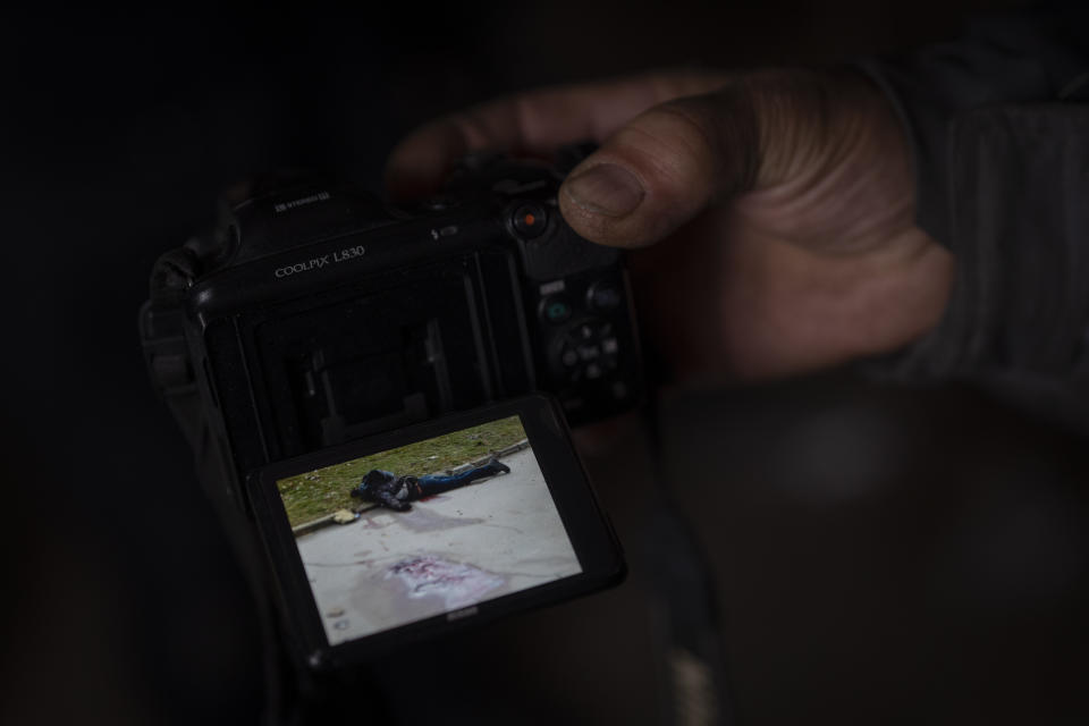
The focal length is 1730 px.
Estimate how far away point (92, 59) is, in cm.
59.1
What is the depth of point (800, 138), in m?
0.454
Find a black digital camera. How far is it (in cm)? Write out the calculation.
Location: (389, 366)
Endpoints: (158, 389), (634, 335)
Size in pixels = √((634 − 158)² + (389 − 335)²) = 479 px
Physical size ≈ 10.8 cm
Distance = focal length × physical size / size in pixels = 1730 × 10.8 / 479 = 39.0 cm
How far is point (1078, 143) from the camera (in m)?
0.444
